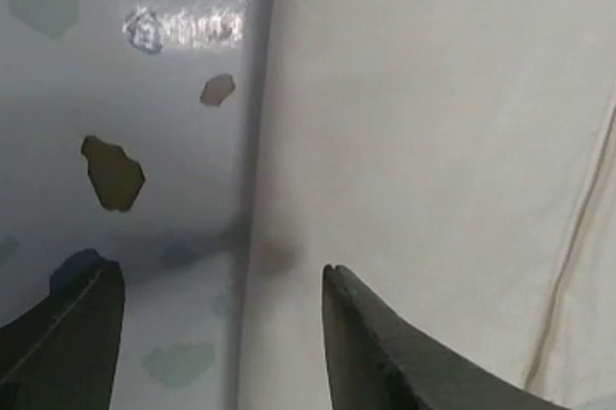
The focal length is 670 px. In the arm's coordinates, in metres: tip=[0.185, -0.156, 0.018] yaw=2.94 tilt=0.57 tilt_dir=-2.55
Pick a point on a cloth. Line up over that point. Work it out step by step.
Cloth: at (527, 114)
Going straight down, the gripper lands at: (199, 245)
Error right in the picture ≈ 0.098 m
Error up in the picture ≈ 0.019 m
Picture right, in the arm's axes = (cos(yaw), sin(yaw)) = (cos(2.94), sin(2.94)) = (-0.980, 0.200)
Picture up, in the arm's axes = (-sin(yaw), cos(yaw)) = (-0.200, -0.980)
Move = error right × picture right + error up × picture up = 0.098 × (-0.980, 0.200) + 0.019 × (-0.200, -0.980) = (-0.100, 0.001) m
Target = tip + move = (0.185, -0.156) + (-0.100, 0.001) = (0.085, -0.155) m
Distance to move = √((-0.100)² + 0.001²) = 0.100 m
Lined up before the move (within 0.02 m)? 0.100 ≥ 0.02, so no
